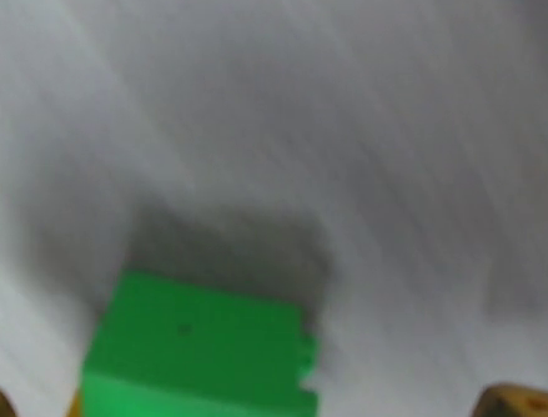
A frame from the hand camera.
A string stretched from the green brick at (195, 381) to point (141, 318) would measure 2 cm.
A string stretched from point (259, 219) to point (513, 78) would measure 6 cm.
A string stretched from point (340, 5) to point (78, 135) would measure 5 cm.
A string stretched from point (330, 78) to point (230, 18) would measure 2 cm.
